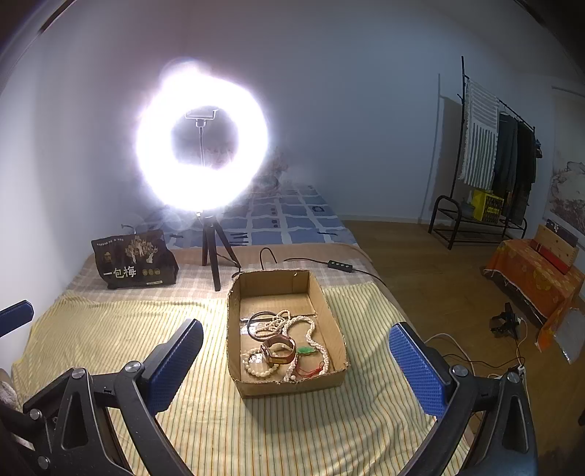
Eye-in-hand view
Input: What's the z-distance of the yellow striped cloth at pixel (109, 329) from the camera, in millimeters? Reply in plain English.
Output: The range from the camera to the yellow striped cloth at pixel (109, 329) is 356 millimetres.
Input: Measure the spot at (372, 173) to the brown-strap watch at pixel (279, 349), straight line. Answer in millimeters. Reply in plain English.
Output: Between the spot at (372, 173) and the brown-strap watch at pixel (279, 349), the distance is 1782 millimetres.
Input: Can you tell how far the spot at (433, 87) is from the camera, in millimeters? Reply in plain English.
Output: Along the camera's viewing axis, the spot at (433, 87) is 1341 millimetres out.
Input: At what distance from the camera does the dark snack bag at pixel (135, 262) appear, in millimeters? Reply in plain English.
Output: As far as I can tell, the dark snack bag at pixel (135, 262) is 479 millimetres from the camera.
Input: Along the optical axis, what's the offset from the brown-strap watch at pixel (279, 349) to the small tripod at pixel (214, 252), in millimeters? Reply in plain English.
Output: The depth of the small tripod at pixel (214, 252) exceeds that of the brown-strap watch at pixel (279, 349) by 146 millimetres.
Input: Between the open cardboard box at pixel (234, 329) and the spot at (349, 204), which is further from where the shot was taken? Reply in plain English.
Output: Ranking the spot at (349, 204) and the open cardboard box at pixel (234, 329) by depth, the farther comes out as the spot at (349, 204).
